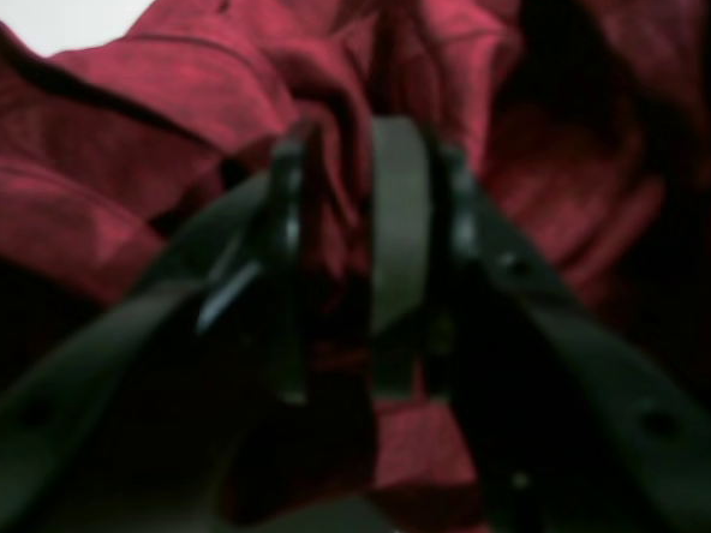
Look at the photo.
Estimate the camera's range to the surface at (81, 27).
Approximately 0.156 meters.
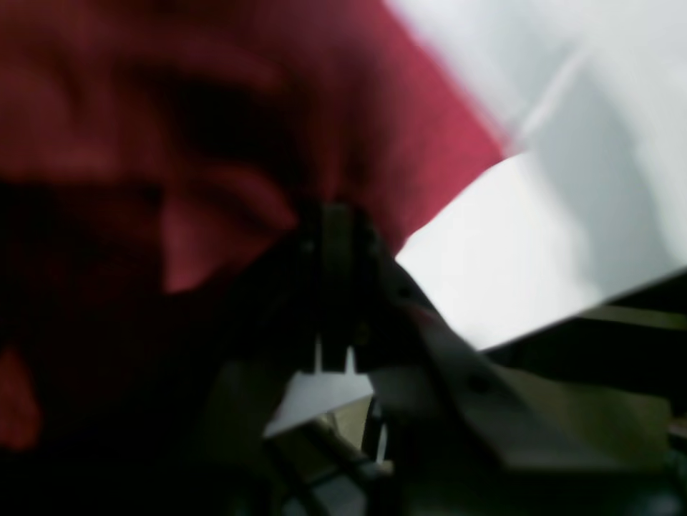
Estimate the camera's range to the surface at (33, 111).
Approximately 0.109 meters.
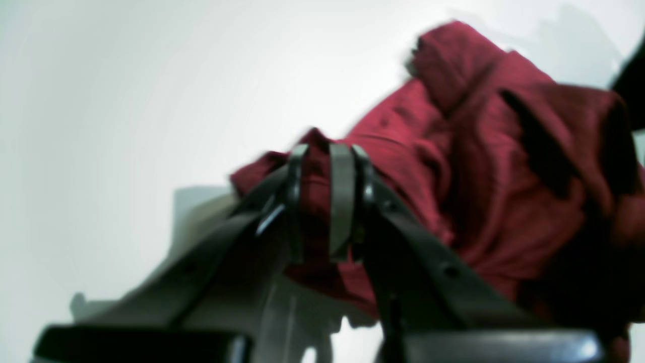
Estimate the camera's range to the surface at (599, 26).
Approximately 0.248 meters.
